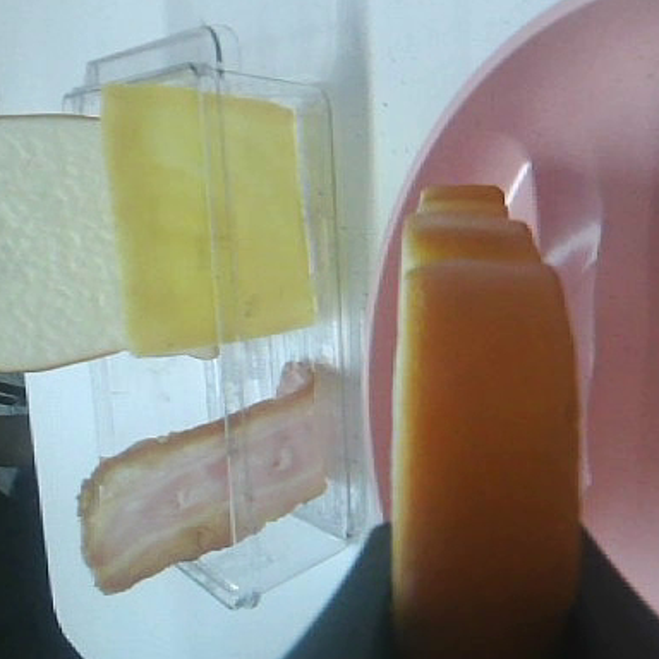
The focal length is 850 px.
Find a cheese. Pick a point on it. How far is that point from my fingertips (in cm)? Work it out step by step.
Where the fingertips would meet: pixel (459, 579), depth ≈ 12.0 cm
Cheese: pixel (193, 299), depth ≈ 26.8 cm
Ahead = object depth - fingertip depth = 26.8 - 12.0 = 14.8 cm
Right of the fingertips ≈ -8.3 cm
Down from the fingertips ≈ -4.9 cm
Distance = √(ahead² + right² + down²) = √(14.8² + (-8.3)² + (-4.9)²) = 17.7 cm
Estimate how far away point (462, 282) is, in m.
0.09
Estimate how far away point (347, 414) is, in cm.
31.9
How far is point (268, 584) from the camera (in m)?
0.30
